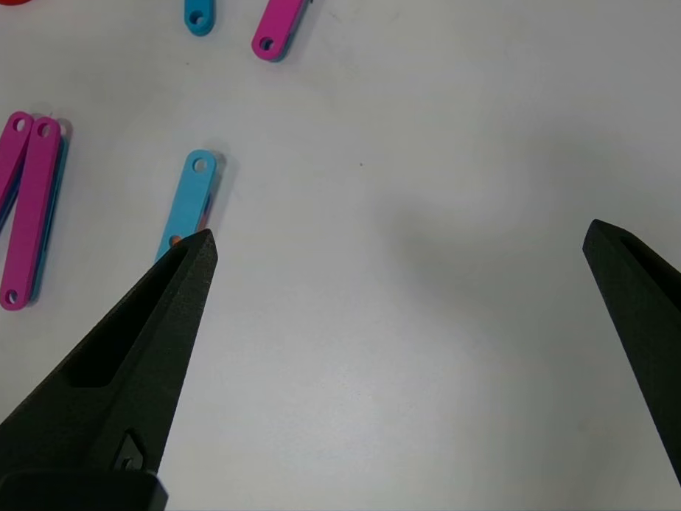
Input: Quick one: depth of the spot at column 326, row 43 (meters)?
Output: 0.306 meters
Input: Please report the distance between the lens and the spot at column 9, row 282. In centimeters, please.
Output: 31.9 centimeters
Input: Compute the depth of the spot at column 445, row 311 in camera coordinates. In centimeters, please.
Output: 27.3 centimeters
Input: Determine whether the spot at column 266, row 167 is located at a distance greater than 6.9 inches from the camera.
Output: yes
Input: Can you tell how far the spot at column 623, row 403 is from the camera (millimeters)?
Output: 248 millimeters
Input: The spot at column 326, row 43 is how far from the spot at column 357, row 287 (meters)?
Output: 0.156 meters
